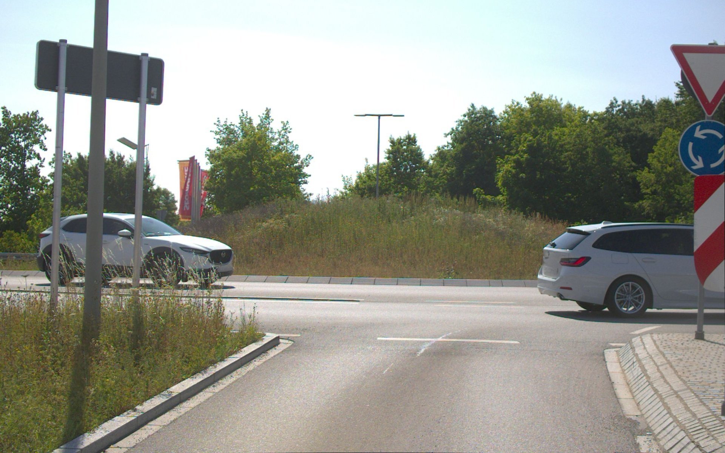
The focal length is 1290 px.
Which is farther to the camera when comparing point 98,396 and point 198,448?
point 98,396

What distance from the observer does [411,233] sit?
123 ft

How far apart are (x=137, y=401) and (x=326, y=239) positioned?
1155 inches

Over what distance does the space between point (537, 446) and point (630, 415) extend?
1600 mm

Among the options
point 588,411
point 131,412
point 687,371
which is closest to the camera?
point 131,412

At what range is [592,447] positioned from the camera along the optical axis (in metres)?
8.42

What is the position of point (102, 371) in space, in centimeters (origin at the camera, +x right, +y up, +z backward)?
(-181, -105, -911)

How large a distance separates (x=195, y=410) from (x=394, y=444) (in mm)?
1874

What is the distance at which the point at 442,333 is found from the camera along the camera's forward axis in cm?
1567

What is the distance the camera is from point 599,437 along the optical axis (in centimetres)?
870

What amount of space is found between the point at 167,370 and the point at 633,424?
3622 millimetres

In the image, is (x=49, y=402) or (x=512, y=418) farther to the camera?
(x=512, y=418)

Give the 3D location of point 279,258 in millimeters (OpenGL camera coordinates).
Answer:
(-2321, -1055, -37432)

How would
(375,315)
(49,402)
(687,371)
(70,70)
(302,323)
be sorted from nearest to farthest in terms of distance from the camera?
(49,402)
(687,371)
(70,70)
(302,323)
(375,315)

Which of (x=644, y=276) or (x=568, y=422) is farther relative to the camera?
(x=644, y=276)

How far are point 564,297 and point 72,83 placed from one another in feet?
29.1

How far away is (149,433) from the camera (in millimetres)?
8522

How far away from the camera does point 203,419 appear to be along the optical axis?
9.21m

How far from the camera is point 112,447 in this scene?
7.89 metres

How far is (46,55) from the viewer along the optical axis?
13048mm

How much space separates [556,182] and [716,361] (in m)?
68.5

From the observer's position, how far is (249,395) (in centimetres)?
1030

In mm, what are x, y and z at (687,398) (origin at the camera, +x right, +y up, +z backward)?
(2393, -1281, -9455)
